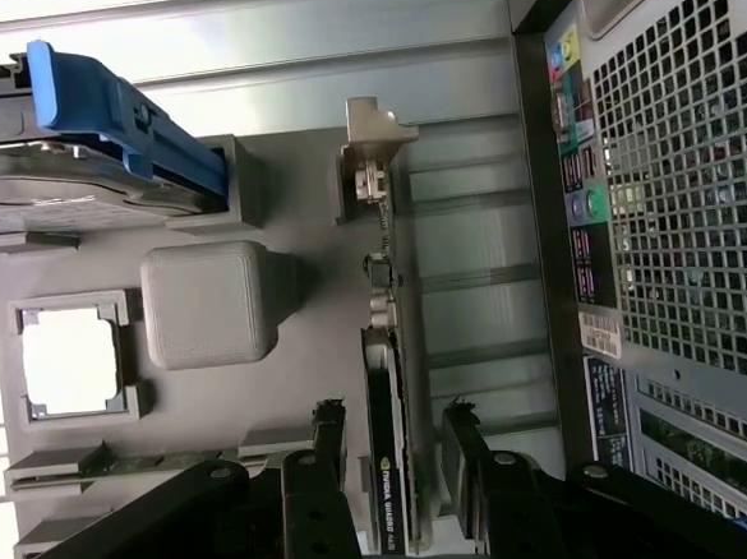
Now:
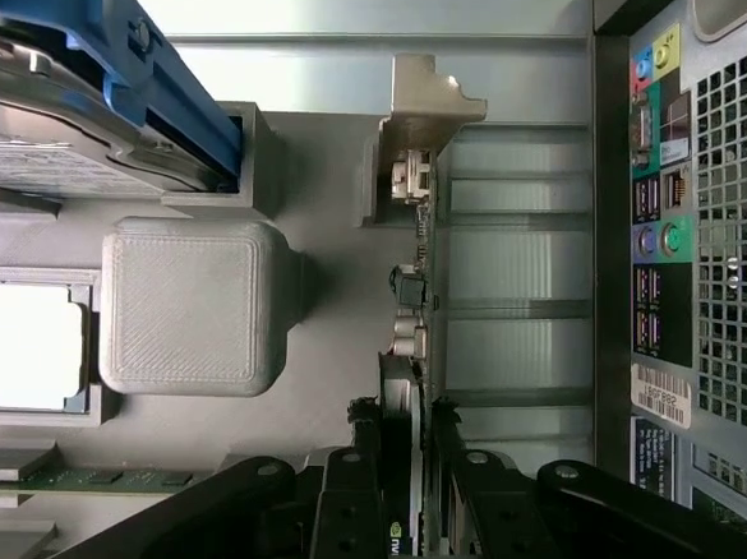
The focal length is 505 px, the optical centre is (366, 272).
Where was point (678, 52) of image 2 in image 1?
[578, 47]
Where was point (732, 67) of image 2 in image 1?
[612, 59]
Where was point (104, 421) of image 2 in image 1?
[141, 416]
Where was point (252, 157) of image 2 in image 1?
[236, 180]
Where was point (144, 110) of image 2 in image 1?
[151, 165]
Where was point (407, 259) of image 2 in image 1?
[376, 248]
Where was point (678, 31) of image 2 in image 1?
[575, 29]
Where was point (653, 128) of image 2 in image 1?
[569, 111]
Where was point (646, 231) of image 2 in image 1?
[575, 199]
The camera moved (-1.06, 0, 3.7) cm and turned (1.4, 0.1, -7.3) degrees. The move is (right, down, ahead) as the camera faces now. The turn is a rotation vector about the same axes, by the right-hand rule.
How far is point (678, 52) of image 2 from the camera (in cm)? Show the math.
Match in image 1: (578, 47)
Lens distortion: small
With the camera's turn undone = (578, 47) rotated by (-1.4, -0.1, 7.3) degrees = (601, 90)
Parallax in x = 601 − 678 = -77 px
Pixels from centre = 601 − 366 = 235 px
Depth = (focal length × move right − pixels from centre × move ahead) ÷ parallax = (505 × (-1.06) − 235 × 3.7) ÷ (-77) = (-535.3 − 869.5) ÷ (-77) = -1404.8 ÷ (-77) = 18.2 cm
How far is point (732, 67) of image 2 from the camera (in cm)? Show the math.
Match in image 1: (612, 59)
Lens distortion: small
With the camera's turn undone = (612, 59) rotated by (-1.4, -0.1, 7.3) degrees = (633, 106)
Parallax in x = 633 − 732 = -99 px
Pixels from centre = 633 − 366 = 267 px
Depth = (focal length × move right − pixels from centre × move ahead) ÷ parallax = (505 × (-1.06) − 267 × 3.7) ÷ (-99) = (-535.3 − 987.9) ÷ (-99) = -1523.2 ÷ (-99) = 15.4 cm
